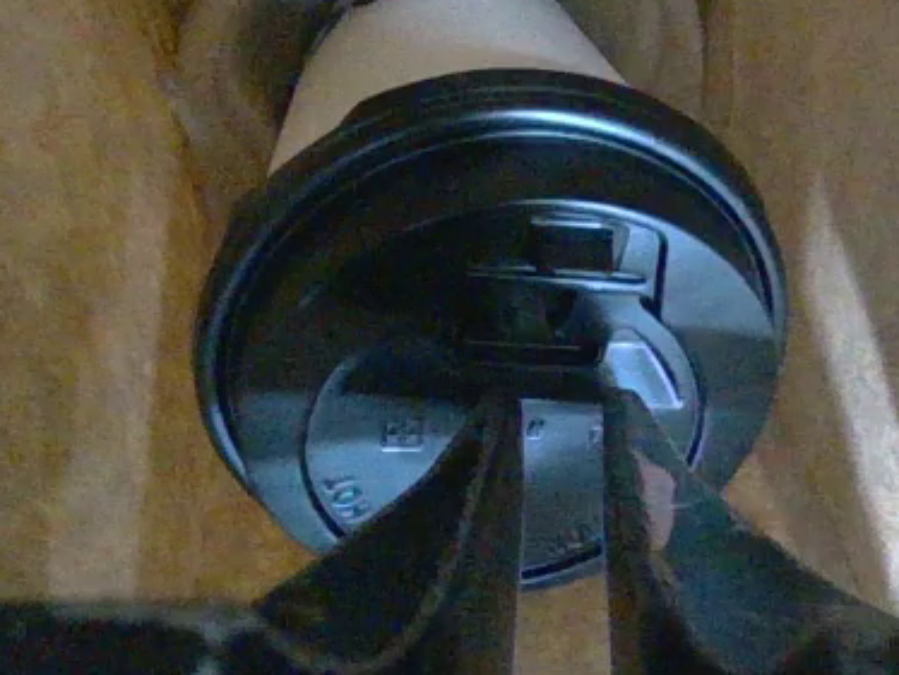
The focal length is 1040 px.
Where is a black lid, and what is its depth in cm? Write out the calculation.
Location: (508, 236)
Edges: (212, 272), (777, 367)
Size in pixels = sqrt((777 - 212)^2 + (367 - 272)^2) = 573 px
Actual size ≈ 8.4 cm
Depth = focal length * actual size / size in pixels = 1040 * 8.4 / 573 = 15.2 cm
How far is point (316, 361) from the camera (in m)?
0.147
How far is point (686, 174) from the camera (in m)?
0.149
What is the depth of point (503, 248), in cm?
14.2
